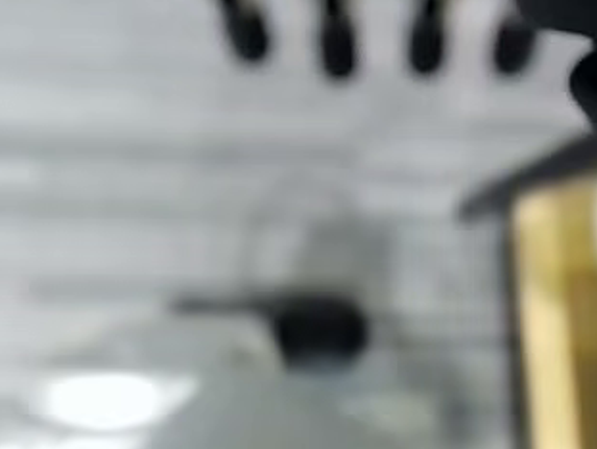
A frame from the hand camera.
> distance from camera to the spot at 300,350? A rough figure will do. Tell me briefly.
Looks like 0.62 m.
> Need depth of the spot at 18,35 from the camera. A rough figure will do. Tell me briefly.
Close to 0.66 m.
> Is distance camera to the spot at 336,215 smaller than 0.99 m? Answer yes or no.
Yes.
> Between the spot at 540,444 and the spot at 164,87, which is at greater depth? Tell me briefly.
The more distant is the spot at 164,87.
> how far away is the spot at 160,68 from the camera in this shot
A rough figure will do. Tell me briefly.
Close to 0.67 m.
